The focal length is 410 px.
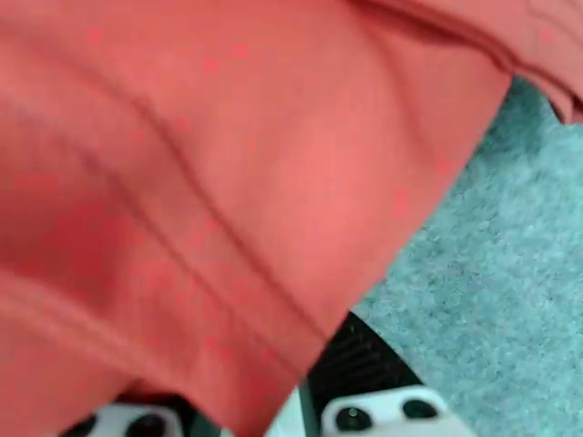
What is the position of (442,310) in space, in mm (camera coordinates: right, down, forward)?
(57, 35, 148)

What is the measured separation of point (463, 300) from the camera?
0.487 feet

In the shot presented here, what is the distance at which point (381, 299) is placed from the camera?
14.4cm

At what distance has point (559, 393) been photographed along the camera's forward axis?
0.17 m

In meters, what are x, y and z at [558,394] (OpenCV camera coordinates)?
(0.112, 0.073, 0.167)

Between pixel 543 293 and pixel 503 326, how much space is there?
0.062 feet

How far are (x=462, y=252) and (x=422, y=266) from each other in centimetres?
1.5

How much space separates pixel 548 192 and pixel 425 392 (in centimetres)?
9.8

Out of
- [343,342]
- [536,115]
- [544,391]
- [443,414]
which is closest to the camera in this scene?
[443,414]

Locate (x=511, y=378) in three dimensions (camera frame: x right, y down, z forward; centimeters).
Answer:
(8.9, 6.4, 16.1)

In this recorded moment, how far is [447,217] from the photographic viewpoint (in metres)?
0.14

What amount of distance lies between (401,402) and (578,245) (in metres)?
0.11

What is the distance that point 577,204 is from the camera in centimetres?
14.5

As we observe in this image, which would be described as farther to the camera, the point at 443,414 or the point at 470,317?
the point at 470,317

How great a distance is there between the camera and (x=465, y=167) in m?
0.14

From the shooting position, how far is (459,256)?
14.4 centimetres

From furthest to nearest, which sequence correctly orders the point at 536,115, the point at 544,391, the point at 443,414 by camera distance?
the point at 544,391 > the point at 536,115 > the point at 443,414

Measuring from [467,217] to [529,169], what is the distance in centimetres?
2.5

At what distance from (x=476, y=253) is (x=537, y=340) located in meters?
0.05

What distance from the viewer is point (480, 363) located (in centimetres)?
15.7

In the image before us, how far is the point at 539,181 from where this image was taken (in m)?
0.14

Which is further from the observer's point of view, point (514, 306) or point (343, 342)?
point (514, 306)

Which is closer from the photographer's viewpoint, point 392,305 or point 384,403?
point 384,403
